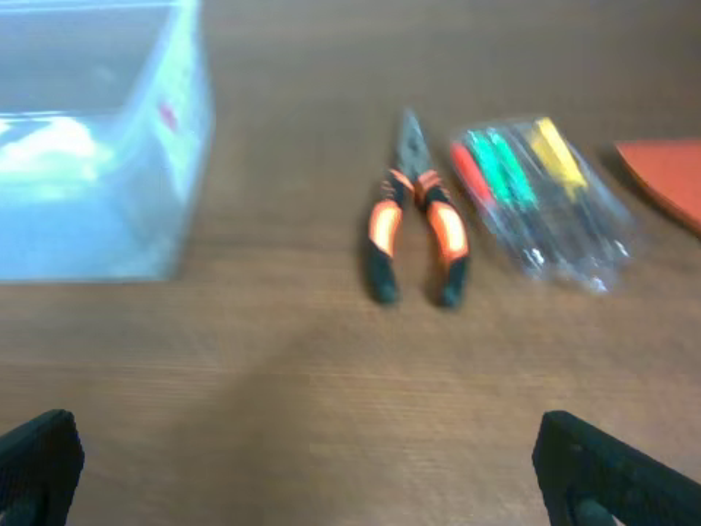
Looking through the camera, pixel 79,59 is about 0.323 meters away.
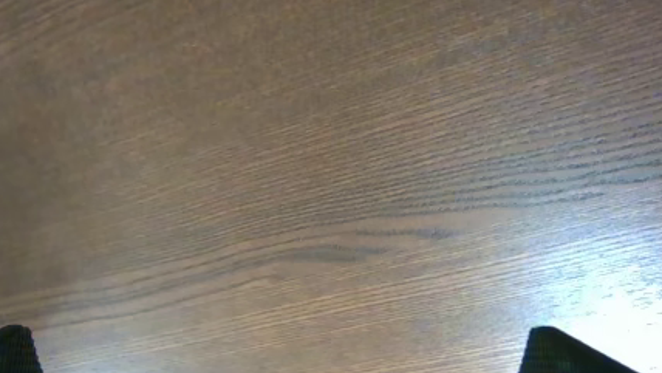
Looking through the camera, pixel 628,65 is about 0.249 meters away.
